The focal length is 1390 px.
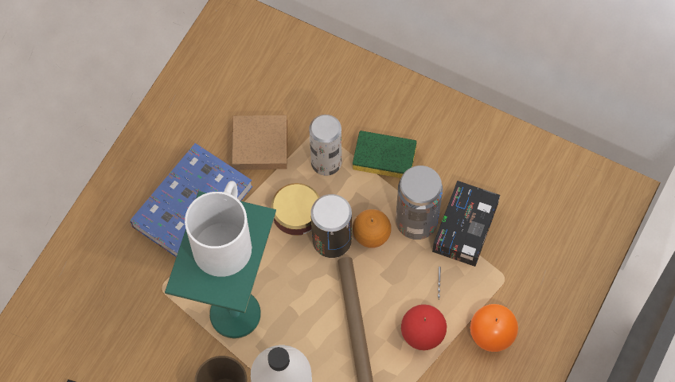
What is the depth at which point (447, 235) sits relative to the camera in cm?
229.6

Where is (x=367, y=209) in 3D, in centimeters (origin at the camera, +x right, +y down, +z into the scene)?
(5.0, 3.1, 231.4)

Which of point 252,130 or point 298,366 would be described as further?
point 252,130

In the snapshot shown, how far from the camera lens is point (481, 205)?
2.318m

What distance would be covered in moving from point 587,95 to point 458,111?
240 millimetres

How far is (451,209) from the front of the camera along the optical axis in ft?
7.596

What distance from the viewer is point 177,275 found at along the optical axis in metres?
2.011

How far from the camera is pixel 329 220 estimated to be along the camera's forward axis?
221.9 cm

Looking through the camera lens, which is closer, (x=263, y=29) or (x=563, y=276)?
(x=563, y=276)

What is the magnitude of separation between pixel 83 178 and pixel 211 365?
1.047 meters

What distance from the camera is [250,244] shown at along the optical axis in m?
2.000

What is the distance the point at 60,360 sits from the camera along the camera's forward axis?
88.81 inches

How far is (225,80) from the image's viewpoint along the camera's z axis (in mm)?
2470

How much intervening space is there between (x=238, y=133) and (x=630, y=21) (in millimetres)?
687

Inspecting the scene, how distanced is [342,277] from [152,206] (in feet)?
1.131

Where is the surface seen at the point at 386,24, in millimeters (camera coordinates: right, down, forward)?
(92, -315, 2617)
